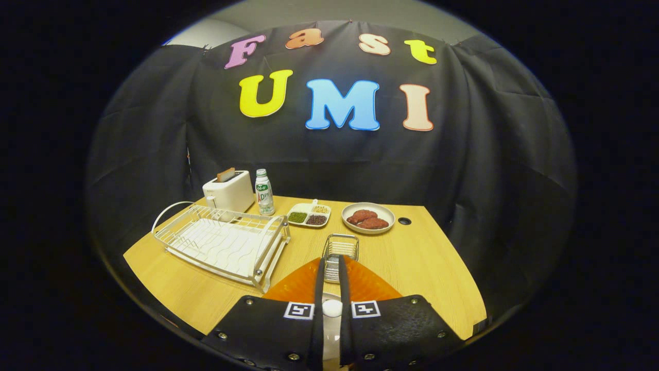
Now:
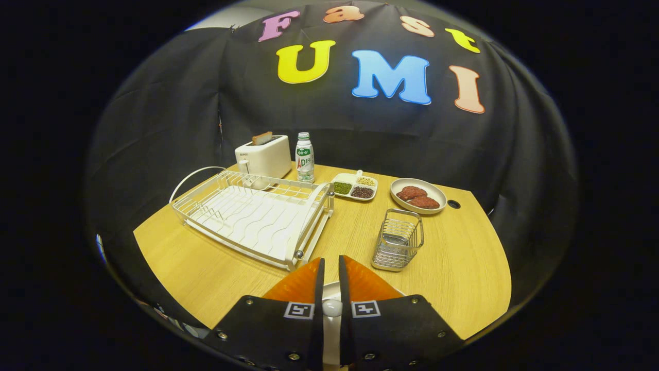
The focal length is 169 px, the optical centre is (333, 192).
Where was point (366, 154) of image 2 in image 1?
[322, 182]
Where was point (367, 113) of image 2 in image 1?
[320, 143]
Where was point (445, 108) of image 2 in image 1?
[393, 131]
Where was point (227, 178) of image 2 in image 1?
[198, 212]
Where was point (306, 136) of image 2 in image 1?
[263, 173]
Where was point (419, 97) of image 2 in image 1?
[368, 123]
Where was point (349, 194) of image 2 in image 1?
[304, 222]
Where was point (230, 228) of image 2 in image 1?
[205, 255]
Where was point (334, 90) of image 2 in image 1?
[290, 123]
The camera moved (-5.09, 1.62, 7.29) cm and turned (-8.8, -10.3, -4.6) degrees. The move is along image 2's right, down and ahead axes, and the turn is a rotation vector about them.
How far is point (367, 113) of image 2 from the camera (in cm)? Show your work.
In image 1: (320, 143)
Lens distortion: too large to triangulate
Depth ≈ 63.4 cm
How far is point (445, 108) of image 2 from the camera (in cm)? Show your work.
In image 1: (393, 131)
Lens distortion: too large to triangulate
Depth ≈ 52.5 cm
